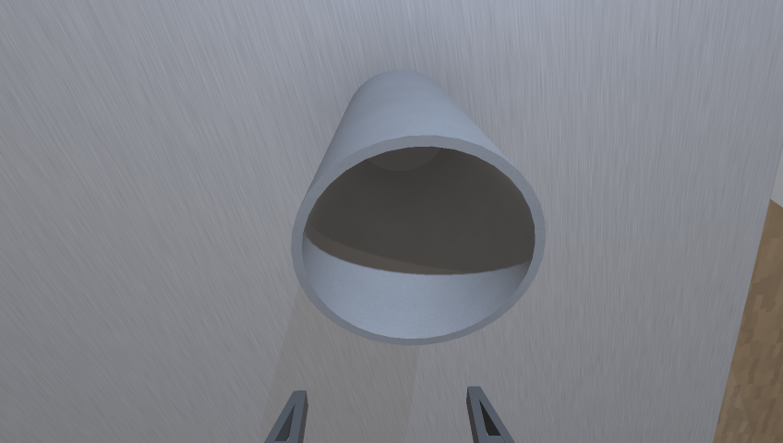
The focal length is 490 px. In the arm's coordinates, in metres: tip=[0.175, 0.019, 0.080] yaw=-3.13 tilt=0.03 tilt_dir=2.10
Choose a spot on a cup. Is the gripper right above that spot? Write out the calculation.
Cup: at (415, 220)
Where the gripper would land: (379, 200)
Offset right in the picture ≈ 0.014 m
Offset up in the picture ≈ -0.002 m
Picture right, in the arm's axes = (cos(yaw), sin(yaw)) = (cos(-3.13), sin(-3.13)) = (-1.000, -0.012)
Picture up, in the arm's axes = (-sin(yaw), cos(yaw)) = (0.012, -1.000)
Move = offset right * picture right + offset up * picture up = 0.014 * (-1.000, -0.012) + (-0.002) * (0.012, -1.000) = (-0.014, 0.002) m
Goal = tip + move = (0.175, 0.019) + (-0.014, 0.002) = (0.161, 0.021) m
Distance to move = sqrt((-0.014)^2 + 0.002^2) = 0.014 m
Lined up (within 0.02 m)? 0.014 < 0.02, so yes
